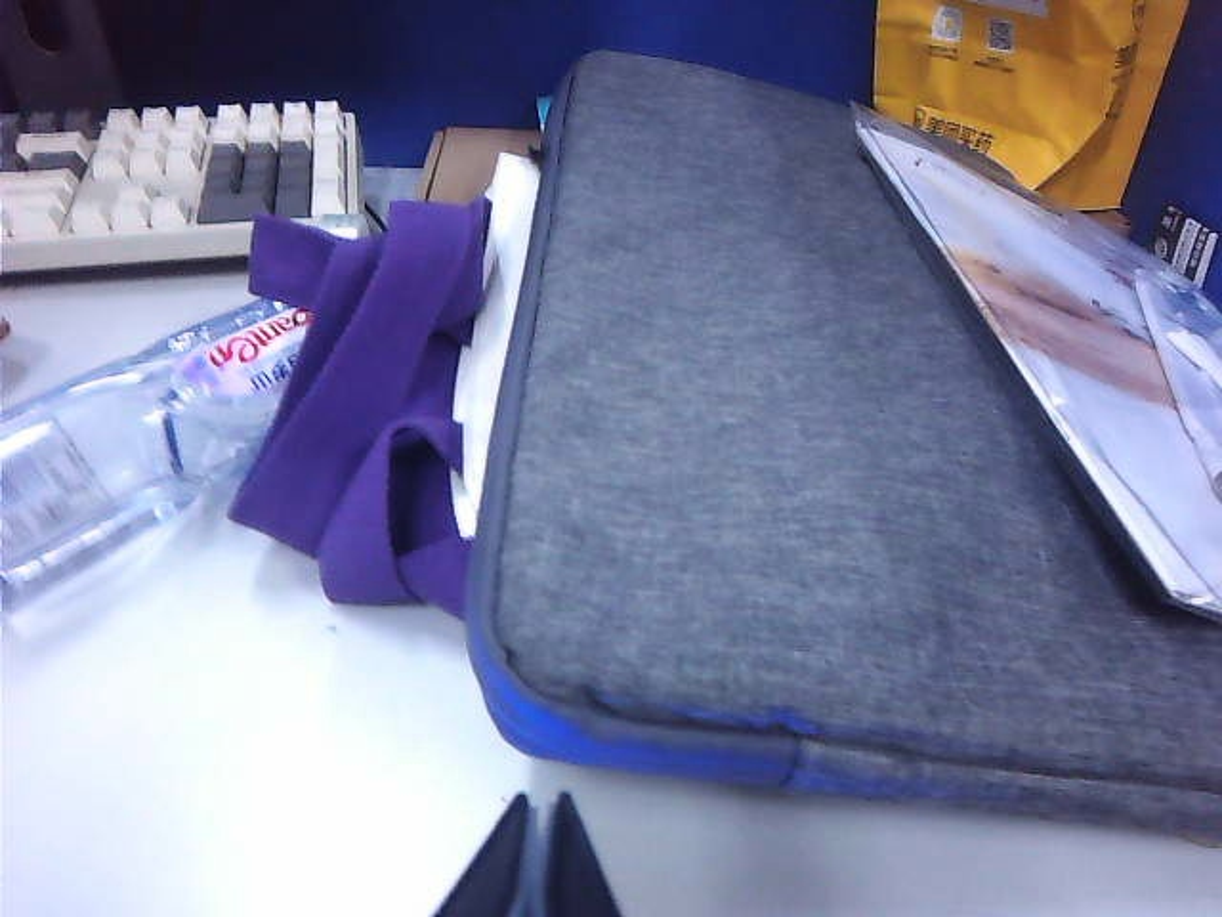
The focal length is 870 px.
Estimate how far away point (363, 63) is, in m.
0.602
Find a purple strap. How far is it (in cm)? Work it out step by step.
Position in the image: (375, 306)
Edge pixels: (345, 599), (367, 239)
Size in the image = √((367 − 345)² + (599 − 239)²) = 361 px
Physical size ≈ 13.1 cm
Distance = focal length × physical size ÷ size in the image = 870 × 13.1 ÷ 361 = 31.6 cm
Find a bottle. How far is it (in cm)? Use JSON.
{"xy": [121, 447], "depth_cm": 30.2}
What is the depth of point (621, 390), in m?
0.274
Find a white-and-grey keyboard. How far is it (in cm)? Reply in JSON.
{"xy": [128, 186], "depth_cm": 48.2}
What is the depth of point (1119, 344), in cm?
31.4
